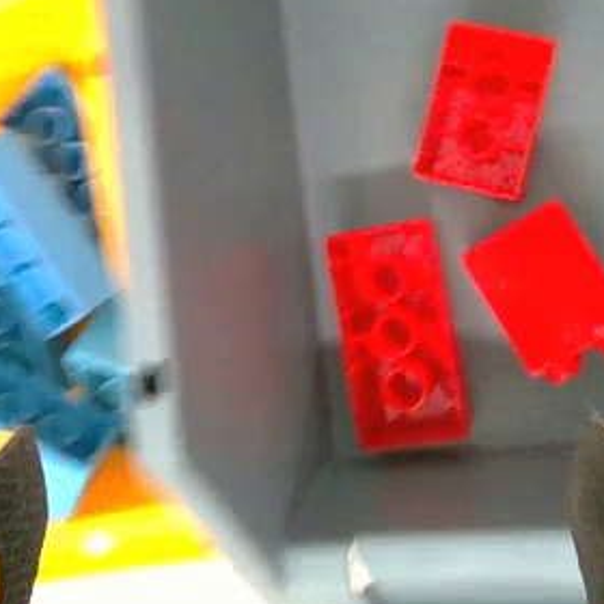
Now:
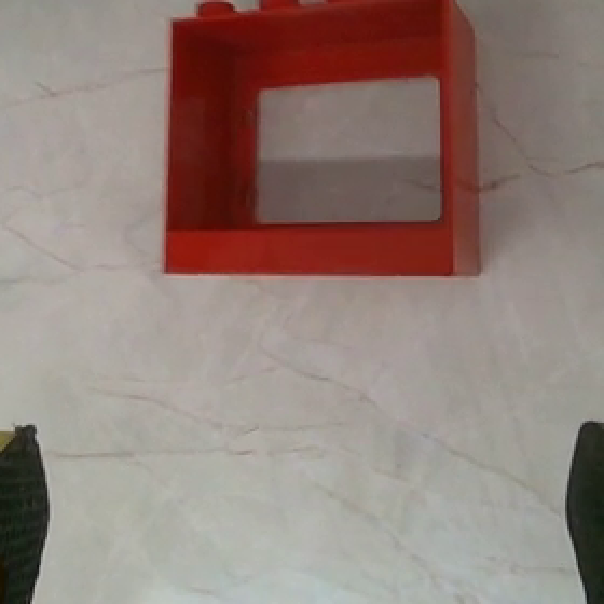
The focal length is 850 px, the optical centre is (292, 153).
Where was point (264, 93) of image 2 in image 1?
out of view
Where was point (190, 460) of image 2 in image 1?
out of view
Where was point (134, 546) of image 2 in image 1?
out of view
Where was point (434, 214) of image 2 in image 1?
out of view
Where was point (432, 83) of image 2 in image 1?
out of view
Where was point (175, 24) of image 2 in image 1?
out of view
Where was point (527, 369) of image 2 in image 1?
out of view
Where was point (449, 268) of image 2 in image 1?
out of view
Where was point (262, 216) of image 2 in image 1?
out of view
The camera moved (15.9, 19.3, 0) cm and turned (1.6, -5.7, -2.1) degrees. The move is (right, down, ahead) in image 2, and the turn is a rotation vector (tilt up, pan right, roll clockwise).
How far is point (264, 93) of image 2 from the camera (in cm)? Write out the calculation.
Same point in image 1: out of view, so can't triangulate
Depth ~ 21.5 cm
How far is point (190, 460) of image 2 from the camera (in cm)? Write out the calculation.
Same point in image 1: out of view, so can't triangulate
Depth ~ 21.1 cm
